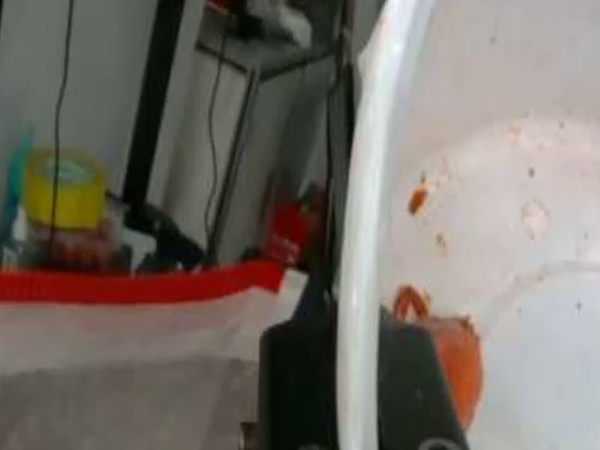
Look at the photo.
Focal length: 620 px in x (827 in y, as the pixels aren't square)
What's the depth to pixel (x=152, y=247)? (Unit: feet) Just the number.

3.7

What's the depth to pixel (x=182, y=176)? (Unit: feet) Just the number.

5.5

What's the depth to pixel (x=162, y=185)? (Unit: feet) Just the number.

5.3

What's the depth to pixel (x=3, y=175)? (Unit: feet) Just the number.

3.2

What's the depth to pixel (x=234, y=192)? (Unit: feet) Just the number.

5.8

What's the depth to pixel (x=158, y=52)? (Unit: feet) Just the number.

4.2

